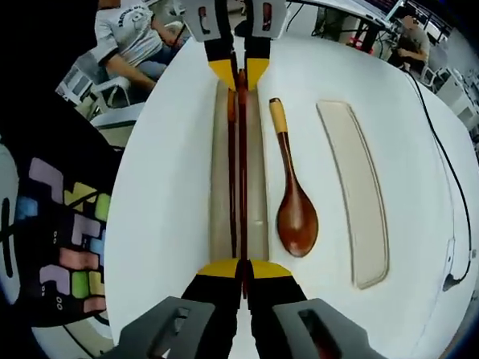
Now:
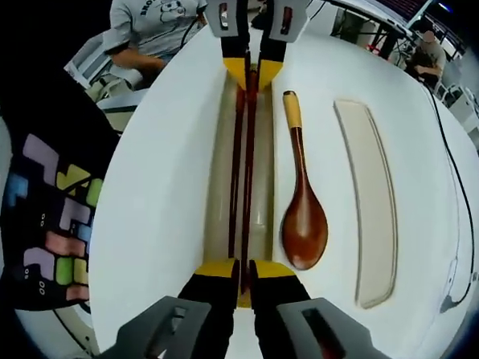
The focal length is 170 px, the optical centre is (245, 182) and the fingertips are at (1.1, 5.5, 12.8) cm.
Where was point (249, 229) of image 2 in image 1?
[248, 226]
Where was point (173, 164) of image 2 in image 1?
[175, 173]
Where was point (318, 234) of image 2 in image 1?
[309, 224]
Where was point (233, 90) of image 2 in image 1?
[223, 98]
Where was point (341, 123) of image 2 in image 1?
[325, 124]
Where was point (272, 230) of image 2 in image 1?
[267, 227]
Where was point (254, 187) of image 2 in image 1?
[249, 188]
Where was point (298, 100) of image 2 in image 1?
[283, 106]
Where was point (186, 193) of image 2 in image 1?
[189, 200]
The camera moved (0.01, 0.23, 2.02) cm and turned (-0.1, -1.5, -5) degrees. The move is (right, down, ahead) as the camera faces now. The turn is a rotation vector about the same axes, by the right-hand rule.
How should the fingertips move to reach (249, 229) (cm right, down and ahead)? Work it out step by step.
Match in image 1: (248, 226)
Lens distortion: small
Without the rotation = (248, 226) rotated by (0.1, 1.5, 5) degrees = (249, 226)
Disparity in y = 226 - 229 = -3 px, too small to triangulate
Depth ≈ 13.4 cm
Right of the camera = (x - centre x) × depth / focal length = (249 - 245) × 13.4 / 170 = 0.3 cm
Down from the camera = (y - centre y) × depth / focal length = (229 - 182) × 13.4 / 170 = 3.7 cm
From the fingertips = (right, down, depth) - fingertips = (0.3, 3.7, 13.4) - (1.1, 5.5, 12.8) = (-0.8, -1.8, 0.6) cm
Between the fingers? maybe
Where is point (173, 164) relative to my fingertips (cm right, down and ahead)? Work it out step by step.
Match in image 1: (175, 173)
Lens distortion: small
Without the rotation = (175, 173) rotated by (0.1, 1.5, 5) degrees = (181, 167)
Disparity in x = 181 - 173 = 8 px, too small to triangulate
Depth ≈ 15.5 cm
Right of the camera ≈ -7.1 cm
Down from the camera ≈ -1.8 cm
From the fingertips = (right, down, depth) - fingertips = (-7.1, -1.8, 15.5) - (1.1, 5.5, 12.8) = (-8.2, -7.3, 2.7) cm
Between the fingers? no
